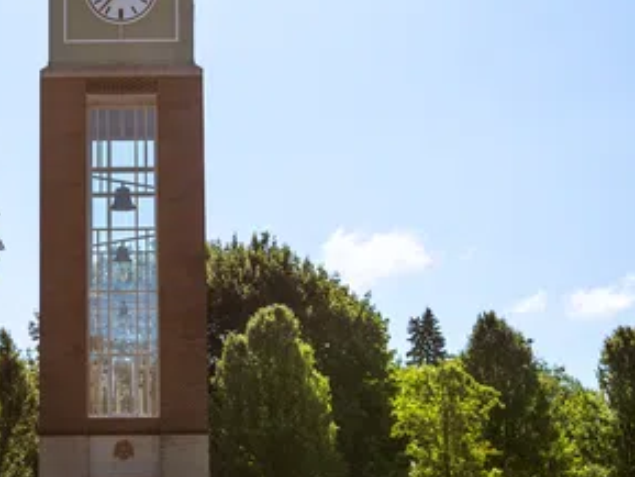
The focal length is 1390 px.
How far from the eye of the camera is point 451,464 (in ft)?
177

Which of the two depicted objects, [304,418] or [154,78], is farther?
[304,418]

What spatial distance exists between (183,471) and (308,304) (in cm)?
2848

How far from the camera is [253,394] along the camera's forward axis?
174 feet

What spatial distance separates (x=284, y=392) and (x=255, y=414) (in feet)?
4.46

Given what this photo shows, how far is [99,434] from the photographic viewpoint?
38.9m

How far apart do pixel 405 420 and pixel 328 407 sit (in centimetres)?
318

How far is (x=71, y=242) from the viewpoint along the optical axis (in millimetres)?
39705

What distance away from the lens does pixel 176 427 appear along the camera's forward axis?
39055 millimetres

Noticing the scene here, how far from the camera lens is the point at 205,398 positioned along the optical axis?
39.5 metres

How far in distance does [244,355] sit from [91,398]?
15463 mm

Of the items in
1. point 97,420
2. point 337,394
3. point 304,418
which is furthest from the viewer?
point 337,394

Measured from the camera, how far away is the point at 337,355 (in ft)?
216

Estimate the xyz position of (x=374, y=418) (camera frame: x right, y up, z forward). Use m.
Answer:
(2.54, -8.27, 65.23)

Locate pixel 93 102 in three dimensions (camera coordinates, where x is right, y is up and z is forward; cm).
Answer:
(-661, 402, 4059)

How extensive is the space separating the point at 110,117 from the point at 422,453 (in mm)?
20848

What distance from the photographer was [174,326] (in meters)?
39.5

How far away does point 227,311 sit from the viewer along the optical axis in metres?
65.1

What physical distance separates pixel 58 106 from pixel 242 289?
25508 mm

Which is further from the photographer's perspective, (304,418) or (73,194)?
(304,418)

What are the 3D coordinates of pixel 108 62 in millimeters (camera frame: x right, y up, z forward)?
(-6124, 5168, 40426)

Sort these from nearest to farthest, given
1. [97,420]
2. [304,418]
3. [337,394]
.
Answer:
[97,420] → [304,418] → [337,394]
